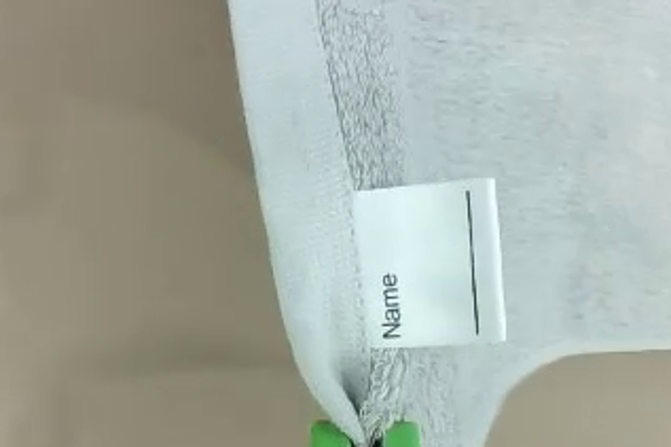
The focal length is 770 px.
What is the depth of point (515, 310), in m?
0.265
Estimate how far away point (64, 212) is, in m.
0.222
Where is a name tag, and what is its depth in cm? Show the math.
Position in the image: (428, 259)
Edges: (360, 273), (501, 258)
Apparent span = √((501 − 360)² + (273 − 258)²) = 142 px
True span ≈ 2.5 cm
Depth = focal length × true span / apparent span = 770 × 2.5 / 142 = 13.6 cm
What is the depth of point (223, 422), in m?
0.260
